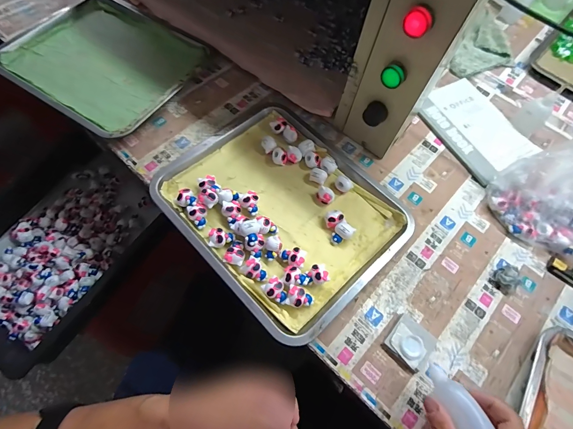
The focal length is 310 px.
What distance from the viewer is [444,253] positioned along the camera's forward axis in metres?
0.45

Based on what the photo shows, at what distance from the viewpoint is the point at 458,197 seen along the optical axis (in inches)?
19.53

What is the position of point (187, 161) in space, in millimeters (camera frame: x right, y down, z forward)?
(-146, -78, 462)

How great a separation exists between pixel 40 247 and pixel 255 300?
1.612 ft

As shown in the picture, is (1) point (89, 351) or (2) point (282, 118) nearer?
(2) point (282, 118)

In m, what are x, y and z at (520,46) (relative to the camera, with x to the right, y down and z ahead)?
(0.490, -0.351, 0.677)

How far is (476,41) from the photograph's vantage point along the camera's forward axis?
639mm

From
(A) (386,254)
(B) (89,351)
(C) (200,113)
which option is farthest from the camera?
(B) (89,351)

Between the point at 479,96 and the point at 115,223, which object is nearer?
the point at 479,96

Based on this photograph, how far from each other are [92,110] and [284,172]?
319mm

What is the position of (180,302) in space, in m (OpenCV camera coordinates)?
(-0.220, 0.182, 0.644)

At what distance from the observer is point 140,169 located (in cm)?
46.4

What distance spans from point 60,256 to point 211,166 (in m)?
0.36

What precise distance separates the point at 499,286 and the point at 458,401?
196mm

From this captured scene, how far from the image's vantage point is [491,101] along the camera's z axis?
585mm

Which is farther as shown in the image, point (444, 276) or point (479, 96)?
point (479, 96)

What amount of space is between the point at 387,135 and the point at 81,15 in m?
0.61

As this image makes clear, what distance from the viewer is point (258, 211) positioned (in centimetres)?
44.0

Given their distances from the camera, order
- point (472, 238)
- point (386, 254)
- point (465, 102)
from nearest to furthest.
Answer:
1. point (386, 254)
2. point (472, 238)
3. point (465, 102)

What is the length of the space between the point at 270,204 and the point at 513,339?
1.194 ft

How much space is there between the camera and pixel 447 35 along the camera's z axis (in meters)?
0.33

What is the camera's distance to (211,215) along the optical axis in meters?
0.43

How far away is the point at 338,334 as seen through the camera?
0.39m
